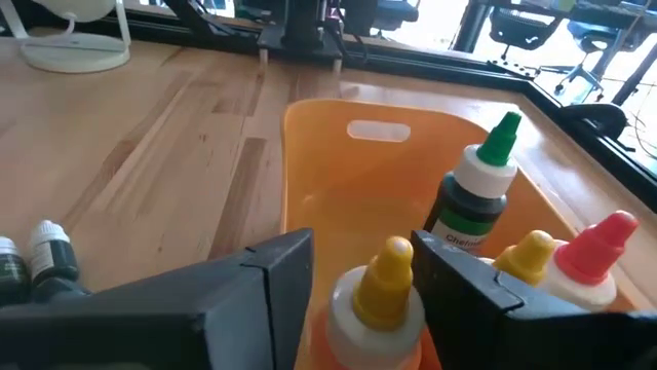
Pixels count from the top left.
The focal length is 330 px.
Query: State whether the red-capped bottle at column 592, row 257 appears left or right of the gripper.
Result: right
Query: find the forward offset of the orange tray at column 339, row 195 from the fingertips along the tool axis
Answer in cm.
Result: 15.5 centimetres
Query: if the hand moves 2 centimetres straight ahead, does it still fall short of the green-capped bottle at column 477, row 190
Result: yes
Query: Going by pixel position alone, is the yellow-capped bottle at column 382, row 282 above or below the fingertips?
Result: below
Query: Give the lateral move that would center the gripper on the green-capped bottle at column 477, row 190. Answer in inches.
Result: 2.3 inches to the right
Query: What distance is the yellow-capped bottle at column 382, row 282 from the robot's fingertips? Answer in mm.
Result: 28 millimetres
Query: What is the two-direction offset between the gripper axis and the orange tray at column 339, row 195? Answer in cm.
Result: 0.8 centimetres to the left, then 4.8 centimetres down
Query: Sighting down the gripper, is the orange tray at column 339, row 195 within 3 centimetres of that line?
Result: no
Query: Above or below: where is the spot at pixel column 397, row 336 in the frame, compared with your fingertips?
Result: below
